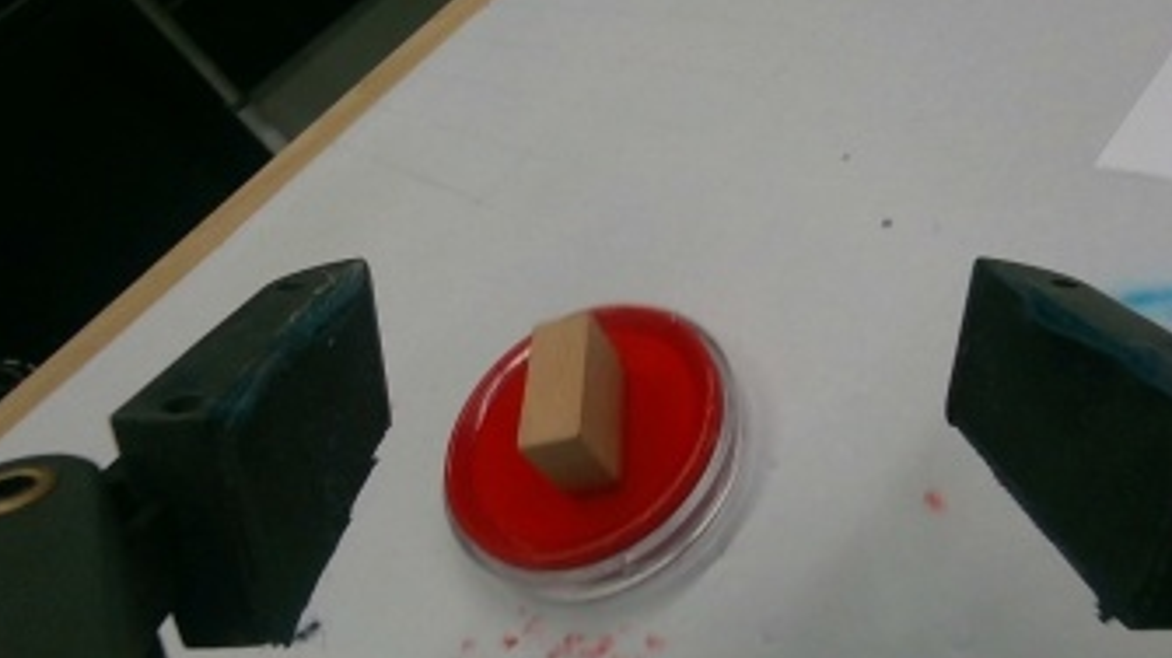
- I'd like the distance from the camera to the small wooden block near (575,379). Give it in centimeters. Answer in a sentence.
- In this image, the depth of the small wooden block near (575,379) is roughly 16.9 centimeters.
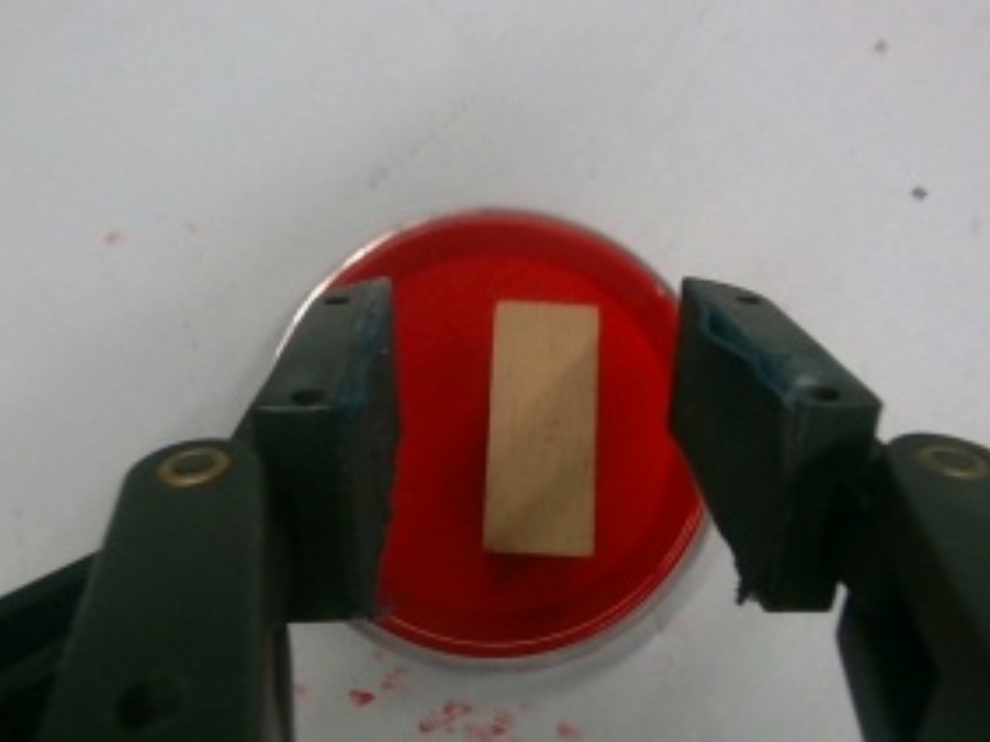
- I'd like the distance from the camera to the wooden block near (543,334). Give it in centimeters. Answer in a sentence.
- In this image, the depth of the wooden block near (543,334) is roughly 10.7 centimeters.
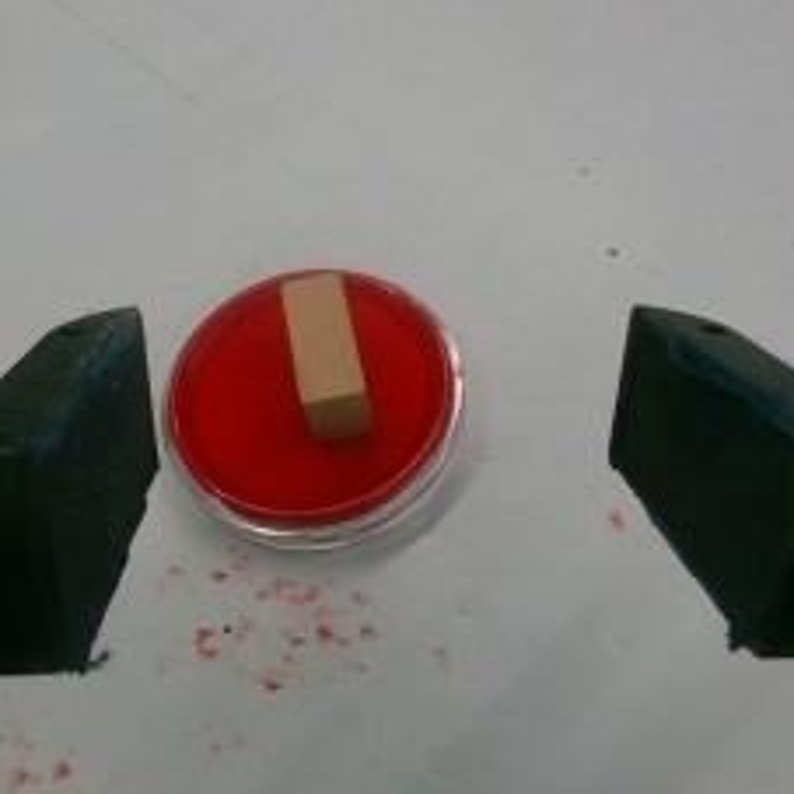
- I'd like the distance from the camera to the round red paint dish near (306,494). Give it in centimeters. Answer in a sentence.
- In this image, the depth of the round red paint dish near (306,494) is roughly 18.7 centimeters.
